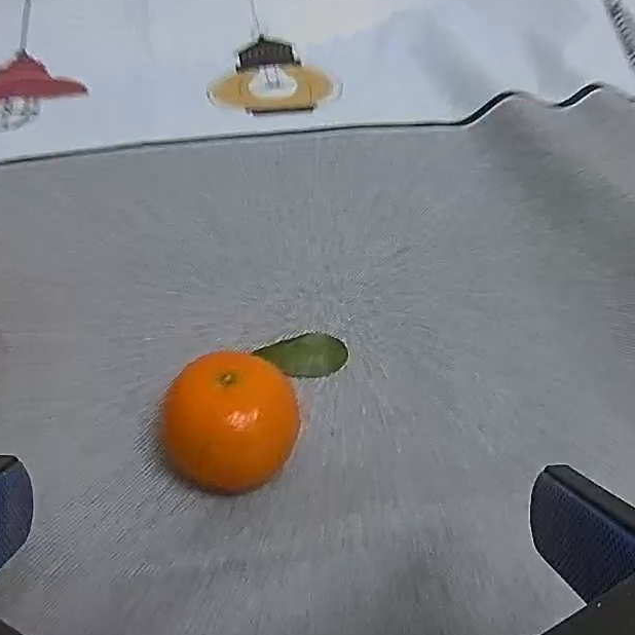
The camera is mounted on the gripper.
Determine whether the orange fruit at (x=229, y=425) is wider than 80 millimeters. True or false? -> false
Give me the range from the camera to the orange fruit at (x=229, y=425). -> 202 millimeters
